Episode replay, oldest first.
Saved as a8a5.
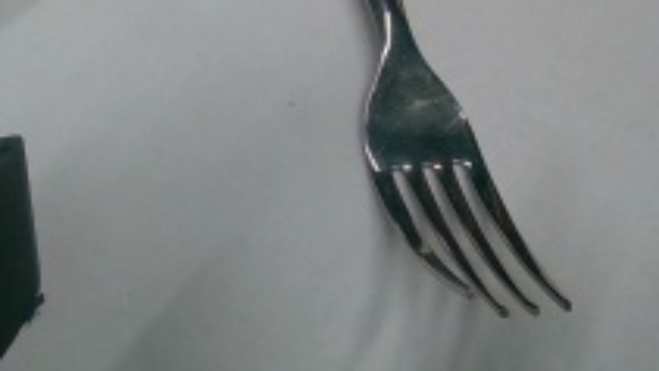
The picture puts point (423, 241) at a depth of 0.135m.
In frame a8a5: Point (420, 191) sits 0.139m from the camera.
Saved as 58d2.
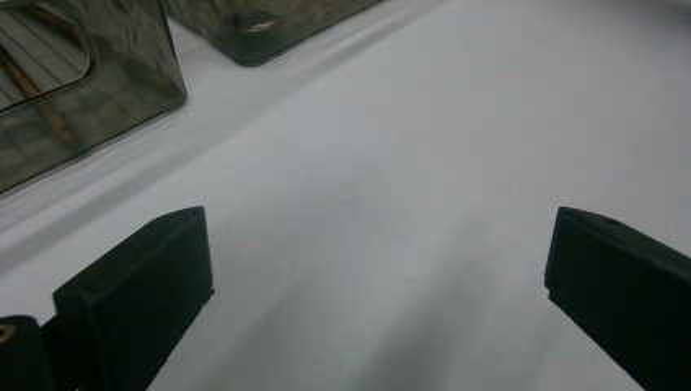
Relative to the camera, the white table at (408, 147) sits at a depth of 0.175m.
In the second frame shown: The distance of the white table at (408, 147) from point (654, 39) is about 0.252m.
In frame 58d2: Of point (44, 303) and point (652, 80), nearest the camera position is point (44, 303).
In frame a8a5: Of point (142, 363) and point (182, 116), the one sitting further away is point (182, 116).
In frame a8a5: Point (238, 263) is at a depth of 0.130m.
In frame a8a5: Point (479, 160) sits 0.145m from the camera.
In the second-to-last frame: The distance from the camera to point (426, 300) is 0.131m.
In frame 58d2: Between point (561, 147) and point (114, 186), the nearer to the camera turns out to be point (114, 186).
